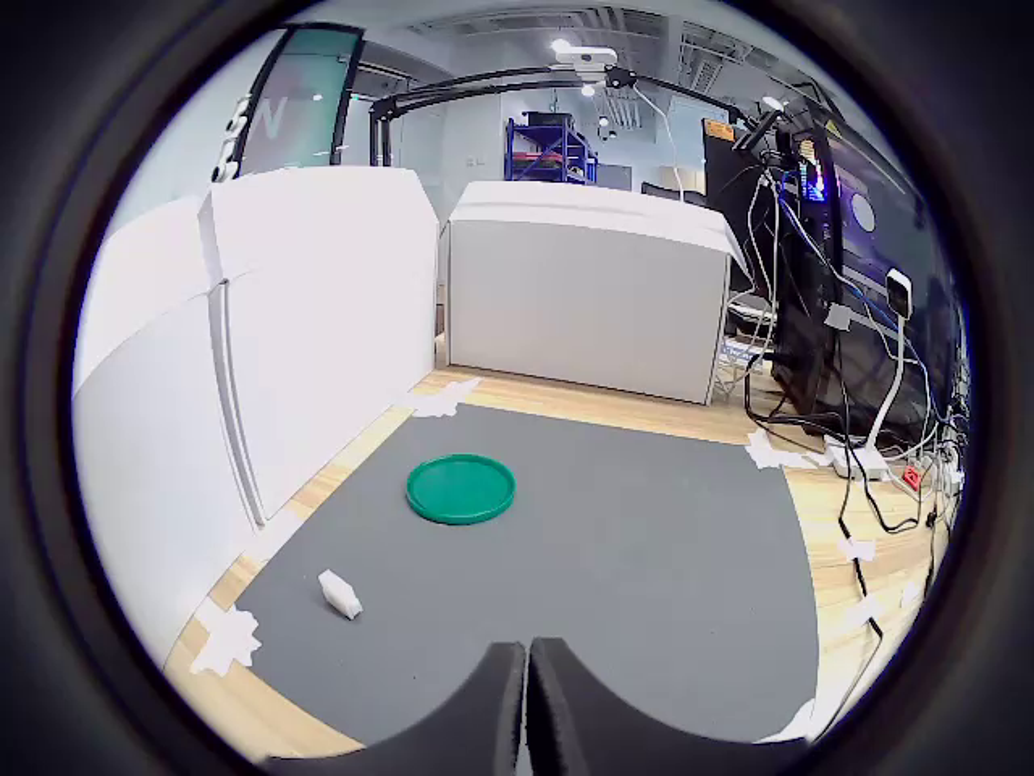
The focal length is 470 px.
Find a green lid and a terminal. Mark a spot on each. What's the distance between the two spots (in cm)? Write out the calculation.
Green lid: at (459, 487), depth ≈ 35.8 cm
Terminal: at (340, 595), depth ≈ 22.2 cm
Difference across the image ≈ 7.4 cm
Depth difference = 35.8 - 22.2 = 13.6 cm
Distance = √(difference across the image² + depth difference²) = √(7.4² + 13.6²) = 15.5 cm
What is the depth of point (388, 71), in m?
2.567
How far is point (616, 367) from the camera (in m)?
0.534
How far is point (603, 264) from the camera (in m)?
0.482
